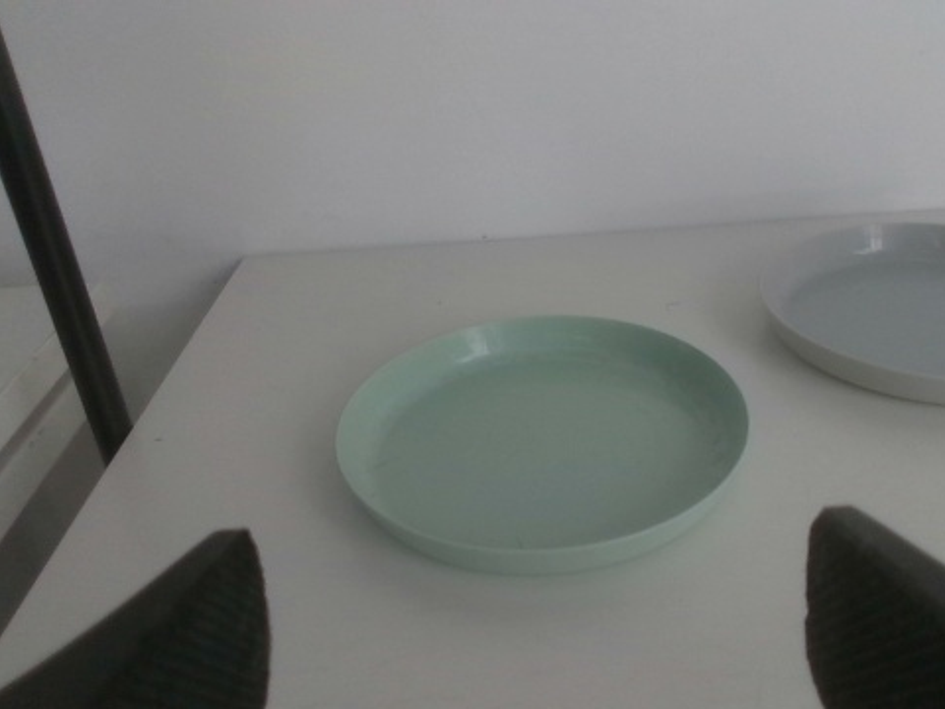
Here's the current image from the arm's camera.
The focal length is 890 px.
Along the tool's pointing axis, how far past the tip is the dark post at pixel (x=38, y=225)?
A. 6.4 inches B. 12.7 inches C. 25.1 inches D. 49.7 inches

B

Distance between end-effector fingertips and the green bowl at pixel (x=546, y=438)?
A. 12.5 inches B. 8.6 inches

A

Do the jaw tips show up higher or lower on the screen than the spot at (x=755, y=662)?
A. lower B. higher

B

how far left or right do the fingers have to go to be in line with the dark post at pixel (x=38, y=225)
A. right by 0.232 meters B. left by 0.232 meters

B

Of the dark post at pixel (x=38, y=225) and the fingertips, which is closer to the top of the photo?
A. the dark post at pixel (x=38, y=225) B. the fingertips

A

